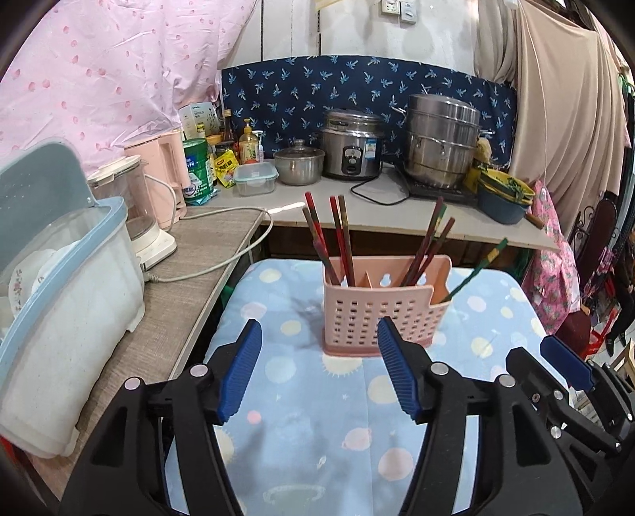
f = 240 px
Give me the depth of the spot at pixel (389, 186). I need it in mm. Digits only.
861
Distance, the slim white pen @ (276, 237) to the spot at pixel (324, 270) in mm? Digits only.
No slim white pen visible
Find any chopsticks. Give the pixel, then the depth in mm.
(339, 238), 313 mm
